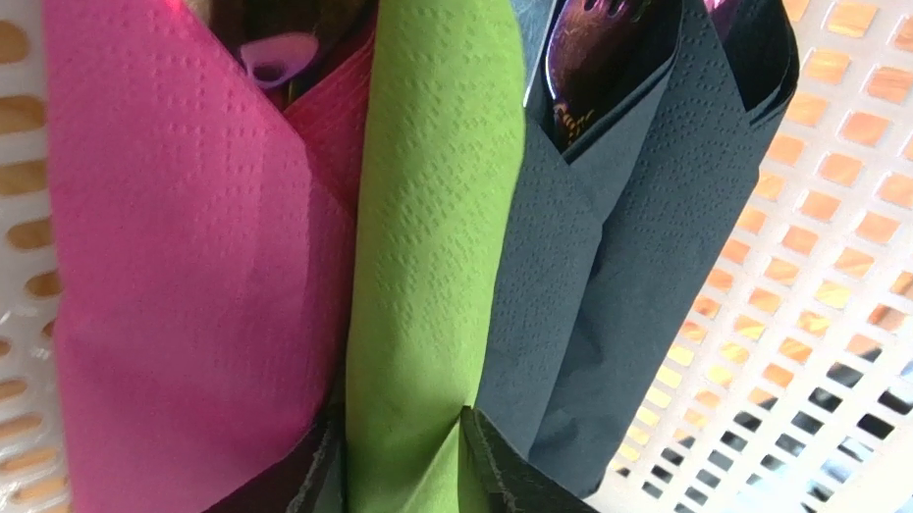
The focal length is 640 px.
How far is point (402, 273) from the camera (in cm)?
10.8
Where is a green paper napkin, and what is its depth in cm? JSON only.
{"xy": [430, 277], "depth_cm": 10.9}
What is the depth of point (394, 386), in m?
0.119
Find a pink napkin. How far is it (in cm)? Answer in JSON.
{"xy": [187, 277], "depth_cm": 9.8}
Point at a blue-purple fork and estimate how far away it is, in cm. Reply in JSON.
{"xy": [600, 41], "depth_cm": 13.4}
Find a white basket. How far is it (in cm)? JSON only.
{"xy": [865, 277], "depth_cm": 16.5}
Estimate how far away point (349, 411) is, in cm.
12.6
